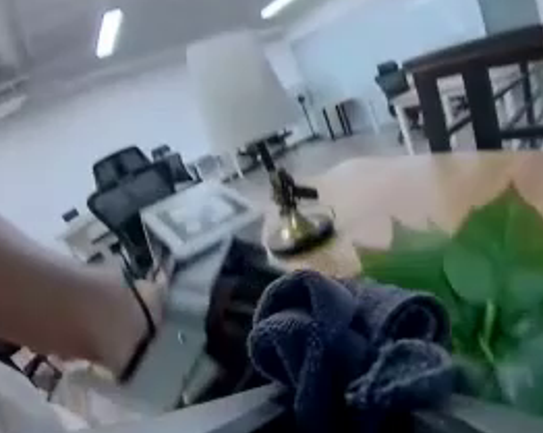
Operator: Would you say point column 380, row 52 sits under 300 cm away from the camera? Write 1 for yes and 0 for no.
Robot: 0
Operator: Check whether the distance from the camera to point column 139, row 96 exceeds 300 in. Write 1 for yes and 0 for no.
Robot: 0
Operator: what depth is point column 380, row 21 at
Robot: That's 451.3 cm.
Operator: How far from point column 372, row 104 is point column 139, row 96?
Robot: Around 404.8 cm, point to point.
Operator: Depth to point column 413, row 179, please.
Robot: About 64.2 cm from the camera.
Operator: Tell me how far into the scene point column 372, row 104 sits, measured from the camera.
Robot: 532.7 cm.
